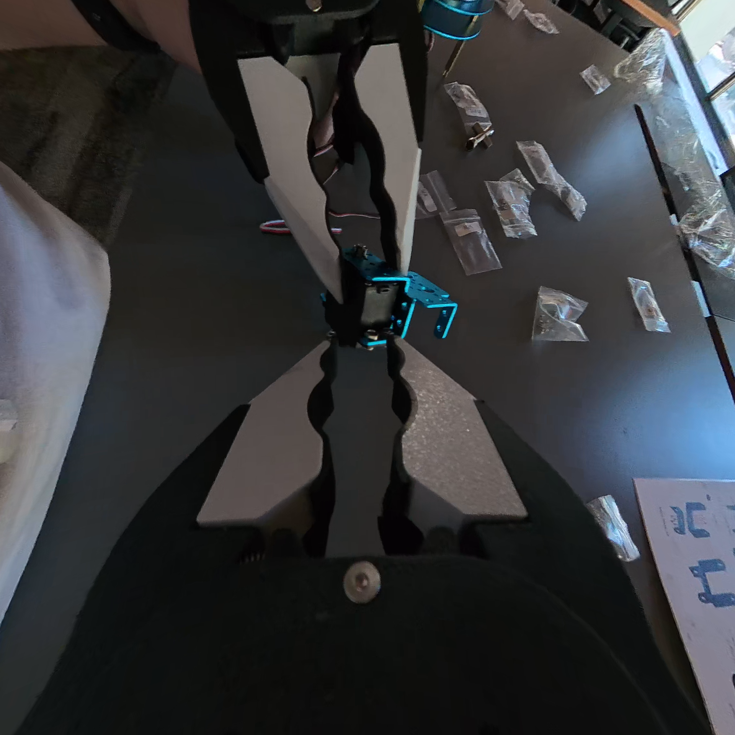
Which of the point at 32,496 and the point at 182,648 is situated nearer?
the point at 182,648

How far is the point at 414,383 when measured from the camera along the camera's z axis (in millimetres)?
103

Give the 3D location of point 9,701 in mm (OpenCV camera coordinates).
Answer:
(-133, 124, 114)

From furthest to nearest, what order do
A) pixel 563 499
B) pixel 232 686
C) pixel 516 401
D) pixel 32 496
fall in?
pixel 516 401 → pixel 32 496 → pixel 563 499 → pixel 232 686

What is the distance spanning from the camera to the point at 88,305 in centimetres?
14.1

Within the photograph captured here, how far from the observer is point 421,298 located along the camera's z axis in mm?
166

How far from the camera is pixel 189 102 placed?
0.22 m

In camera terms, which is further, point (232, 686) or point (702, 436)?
point (702, 436)

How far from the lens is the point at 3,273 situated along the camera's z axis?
113 mm

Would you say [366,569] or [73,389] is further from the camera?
[73,389]

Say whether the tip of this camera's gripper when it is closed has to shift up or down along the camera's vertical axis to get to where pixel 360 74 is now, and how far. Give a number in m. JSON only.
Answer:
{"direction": "up", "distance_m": 0.113}

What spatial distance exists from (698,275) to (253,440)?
57.6 centimetres

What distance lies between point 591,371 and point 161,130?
38.0 centimetres

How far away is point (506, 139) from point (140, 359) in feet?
1.33

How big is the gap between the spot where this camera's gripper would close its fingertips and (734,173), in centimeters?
300.4

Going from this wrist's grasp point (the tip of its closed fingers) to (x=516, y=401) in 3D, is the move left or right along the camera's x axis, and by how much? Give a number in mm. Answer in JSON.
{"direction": "right", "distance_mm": 117}

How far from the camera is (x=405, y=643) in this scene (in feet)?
0.14

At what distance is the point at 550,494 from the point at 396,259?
0.414 ft

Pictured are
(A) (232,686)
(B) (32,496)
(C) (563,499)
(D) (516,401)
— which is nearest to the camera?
(A) (232,686)

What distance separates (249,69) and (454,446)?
15.9cm

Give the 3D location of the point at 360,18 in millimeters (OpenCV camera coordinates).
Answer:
(-3, -151, 133)

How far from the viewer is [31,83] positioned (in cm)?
120.9

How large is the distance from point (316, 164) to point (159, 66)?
188.8cm

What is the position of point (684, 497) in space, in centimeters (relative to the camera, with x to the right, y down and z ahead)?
(27.5, 11.3, 26.7)

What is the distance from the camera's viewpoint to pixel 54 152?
1.16 m

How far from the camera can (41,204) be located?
148mm

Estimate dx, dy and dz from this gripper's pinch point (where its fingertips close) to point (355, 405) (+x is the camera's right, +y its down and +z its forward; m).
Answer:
(-0.006, 0.037, 0.041)
